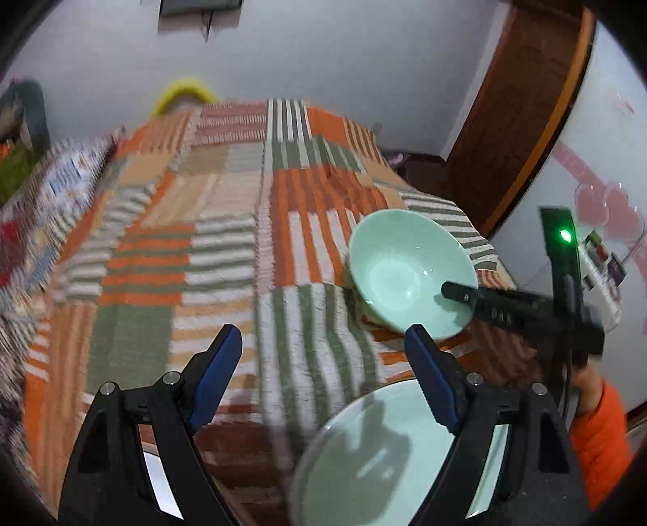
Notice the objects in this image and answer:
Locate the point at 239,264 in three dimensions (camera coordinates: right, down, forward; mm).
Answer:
(-88, 3, 250)

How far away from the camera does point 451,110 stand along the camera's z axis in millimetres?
1643

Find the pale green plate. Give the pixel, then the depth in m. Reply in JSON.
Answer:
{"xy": [364, 457], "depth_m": 0.143}

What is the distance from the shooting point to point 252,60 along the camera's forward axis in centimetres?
94.1

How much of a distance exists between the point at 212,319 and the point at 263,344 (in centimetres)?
5.8

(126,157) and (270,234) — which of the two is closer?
(270,234)

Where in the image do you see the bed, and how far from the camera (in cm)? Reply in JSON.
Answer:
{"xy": [227, 251], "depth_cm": 25.8}

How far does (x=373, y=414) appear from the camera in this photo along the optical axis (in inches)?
6.30

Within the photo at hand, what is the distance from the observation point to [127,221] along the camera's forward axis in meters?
0.278

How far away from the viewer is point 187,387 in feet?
0.230

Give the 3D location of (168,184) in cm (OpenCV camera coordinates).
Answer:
(-28.1, -13.8, 36.8)

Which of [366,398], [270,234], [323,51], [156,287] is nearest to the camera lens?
[366,398]

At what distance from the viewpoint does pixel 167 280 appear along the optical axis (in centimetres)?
22.5

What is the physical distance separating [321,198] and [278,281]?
0.455ft

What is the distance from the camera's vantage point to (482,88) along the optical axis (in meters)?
1.365

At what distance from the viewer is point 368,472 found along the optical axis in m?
0.136

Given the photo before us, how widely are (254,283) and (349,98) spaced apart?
5.088 ft

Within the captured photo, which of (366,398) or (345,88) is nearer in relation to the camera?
(366,398)

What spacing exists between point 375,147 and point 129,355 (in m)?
0.707
